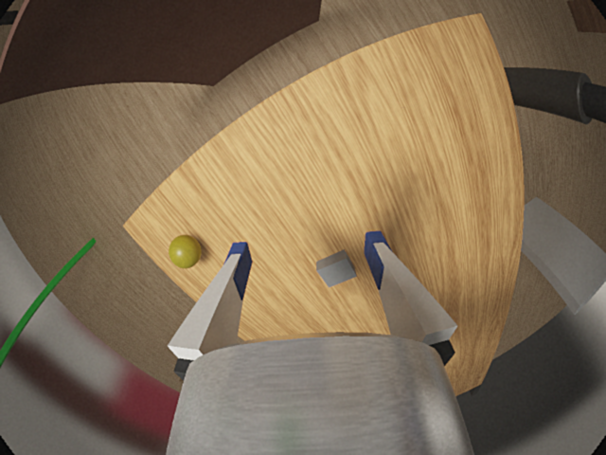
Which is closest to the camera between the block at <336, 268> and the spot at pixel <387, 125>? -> The spot at pixel <387, 125>
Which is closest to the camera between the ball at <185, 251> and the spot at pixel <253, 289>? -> The ball at <185, 251>
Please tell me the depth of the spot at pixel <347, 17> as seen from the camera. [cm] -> 69.7 cm
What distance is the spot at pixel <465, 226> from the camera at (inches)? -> 10.1 in
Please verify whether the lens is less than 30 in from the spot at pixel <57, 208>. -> No
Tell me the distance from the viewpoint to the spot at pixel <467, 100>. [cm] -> 17.5 cm
